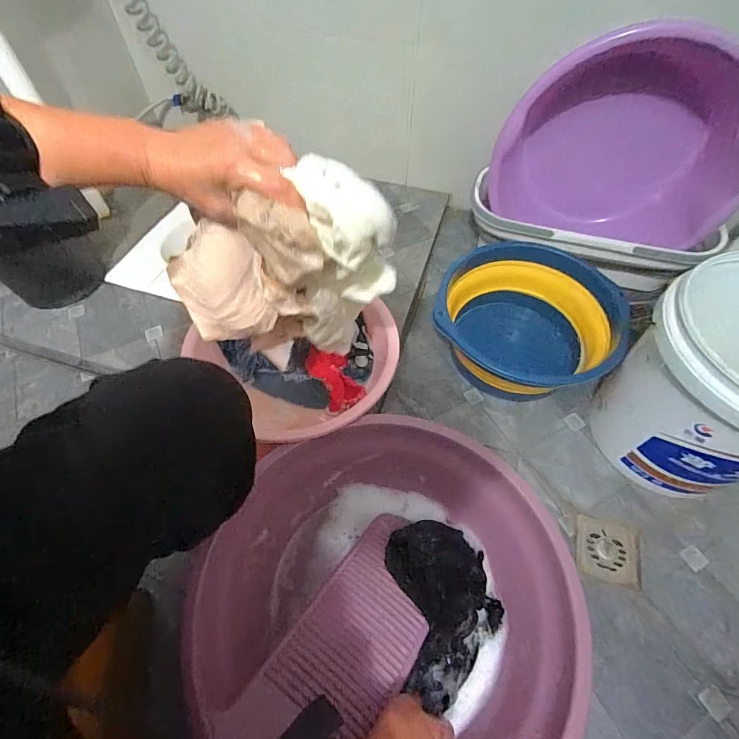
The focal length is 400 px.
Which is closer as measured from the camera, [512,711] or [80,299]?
[512,711]

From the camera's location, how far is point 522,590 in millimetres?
601

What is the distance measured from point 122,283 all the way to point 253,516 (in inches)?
26.90

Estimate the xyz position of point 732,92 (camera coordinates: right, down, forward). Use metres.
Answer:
(0.737, -0.562, 0.810)

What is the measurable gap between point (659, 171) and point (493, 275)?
0.49 meters

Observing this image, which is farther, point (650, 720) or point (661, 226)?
point (661, 226)

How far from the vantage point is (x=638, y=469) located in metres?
0.73

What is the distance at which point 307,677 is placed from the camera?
48.5 centimetres

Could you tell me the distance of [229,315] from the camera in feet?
1.50

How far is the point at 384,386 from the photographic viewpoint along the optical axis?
0.66 m

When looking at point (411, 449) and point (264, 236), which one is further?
point (411, 449)

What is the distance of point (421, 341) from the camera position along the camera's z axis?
926 mm

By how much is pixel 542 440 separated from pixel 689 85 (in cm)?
79.8

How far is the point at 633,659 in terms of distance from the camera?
2.001 feet

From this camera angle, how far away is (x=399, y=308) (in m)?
0.93

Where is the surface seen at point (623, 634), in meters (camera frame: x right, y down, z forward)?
(0.400, 0.419, 0.629)

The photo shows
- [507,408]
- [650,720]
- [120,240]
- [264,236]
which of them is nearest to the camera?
[264,236]

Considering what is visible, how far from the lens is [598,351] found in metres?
0.85

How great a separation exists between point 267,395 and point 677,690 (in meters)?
0.79

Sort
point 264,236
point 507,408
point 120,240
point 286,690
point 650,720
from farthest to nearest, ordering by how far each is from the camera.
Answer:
point 120,240 → point 507,408 → point 650,720 → point 286,690 → point 264,236

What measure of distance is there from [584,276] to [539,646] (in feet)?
2.28

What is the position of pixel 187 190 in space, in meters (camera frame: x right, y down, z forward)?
(-0.158, -0.155, 0.345)

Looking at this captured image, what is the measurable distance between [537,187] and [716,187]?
0.39 metres
